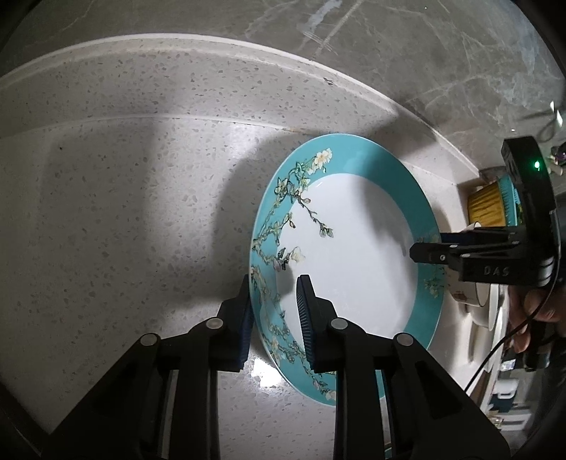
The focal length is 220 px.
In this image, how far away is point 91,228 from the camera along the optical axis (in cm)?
11.5

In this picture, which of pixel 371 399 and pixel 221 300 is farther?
pixel 221 300

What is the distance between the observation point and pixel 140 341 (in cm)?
6.4

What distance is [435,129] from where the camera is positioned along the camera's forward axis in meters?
0.224

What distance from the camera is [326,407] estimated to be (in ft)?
0.522

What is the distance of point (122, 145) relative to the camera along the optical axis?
13.1cm

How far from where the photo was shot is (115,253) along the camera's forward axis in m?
0.121

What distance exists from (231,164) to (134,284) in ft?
0.384

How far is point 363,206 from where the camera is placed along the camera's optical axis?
7.83 inches

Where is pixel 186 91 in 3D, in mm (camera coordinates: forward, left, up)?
(131, 70, 110)

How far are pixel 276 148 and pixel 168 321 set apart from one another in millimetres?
168

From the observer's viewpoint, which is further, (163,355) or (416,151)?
(416,151)

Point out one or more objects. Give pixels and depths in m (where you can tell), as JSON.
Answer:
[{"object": "grey marble wall", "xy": [389, 42]}, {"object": "counter", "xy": [124, 212], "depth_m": 0.128}, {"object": "teal-rimmed plate", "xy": [354, 255], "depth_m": 0.188}]

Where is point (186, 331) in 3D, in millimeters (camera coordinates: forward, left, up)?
(132, 63, -68)

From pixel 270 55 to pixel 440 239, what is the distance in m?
0.251

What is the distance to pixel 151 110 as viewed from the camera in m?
0.139

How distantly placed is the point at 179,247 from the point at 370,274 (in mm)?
169

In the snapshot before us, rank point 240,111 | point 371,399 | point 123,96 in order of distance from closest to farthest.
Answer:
point 371,399 < point 123,96 < point 240,111
